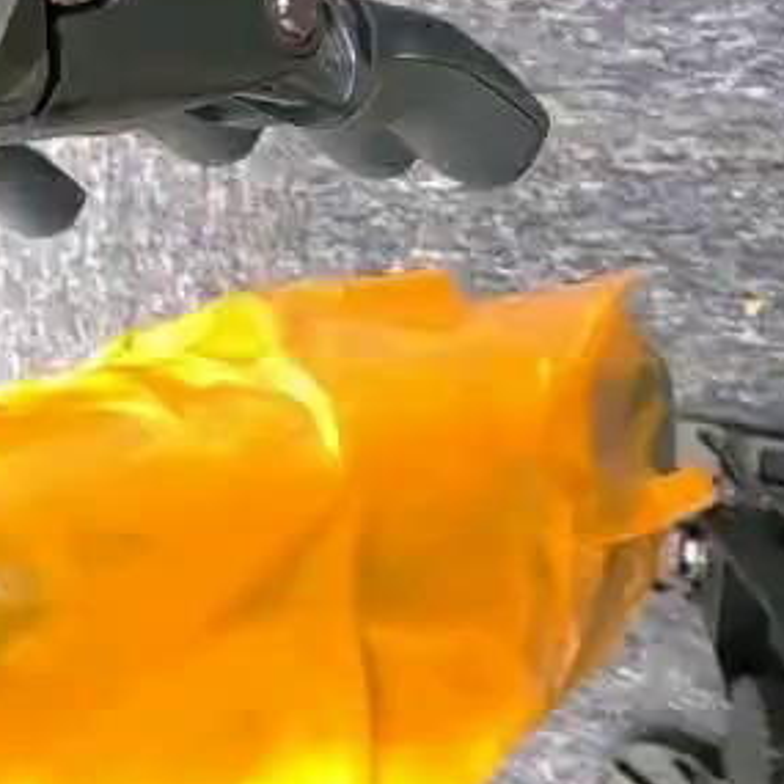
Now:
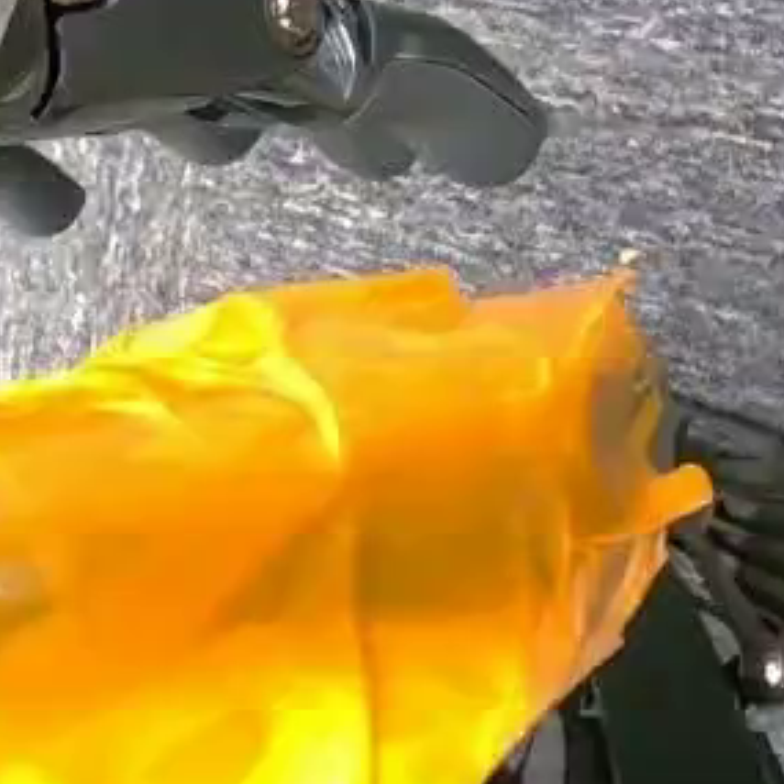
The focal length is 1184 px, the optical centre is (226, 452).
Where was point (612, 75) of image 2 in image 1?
[703, 132]
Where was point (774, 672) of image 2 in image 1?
out of view
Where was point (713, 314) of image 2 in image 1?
out of view
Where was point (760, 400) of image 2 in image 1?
out of view
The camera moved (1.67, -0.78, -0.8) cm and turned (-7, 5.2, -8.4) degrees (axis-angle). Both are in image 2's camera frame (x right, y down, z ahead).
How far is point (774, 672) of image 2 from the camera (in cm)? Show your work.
Match in image 1: out of view, so can't triangulate
Depth by eye ≈ 37.3 cm
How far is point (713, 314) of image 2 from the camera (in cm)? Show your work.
Match in image 1: out of view, so can't triangulate
Depth by eye ≈ 57.1 cm
